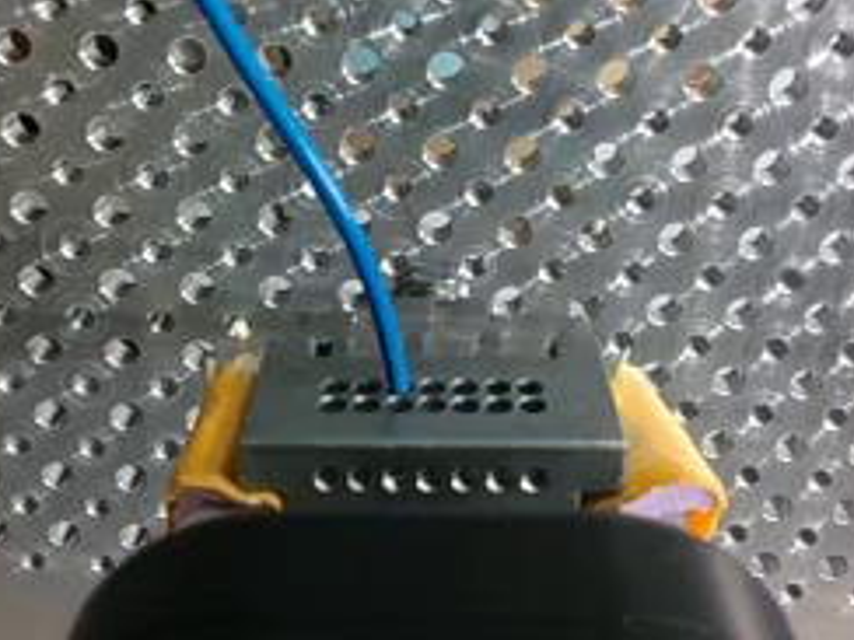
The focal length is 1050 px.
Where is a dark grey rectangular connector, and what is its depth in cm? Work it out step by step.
Position in the image: (502, 438)
Edges: (246, 423), (617, 423)
Apparent span = 617 - 246 = 371 px
Real span: about 4.0 cm
Distance = focal length * real span / apparent span = 1050 * 4.0 / 371 = 11.3 cm
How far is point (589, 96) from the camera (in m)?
0.250
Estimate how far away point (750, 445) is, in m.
0.290
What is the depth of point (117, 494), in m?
0.298
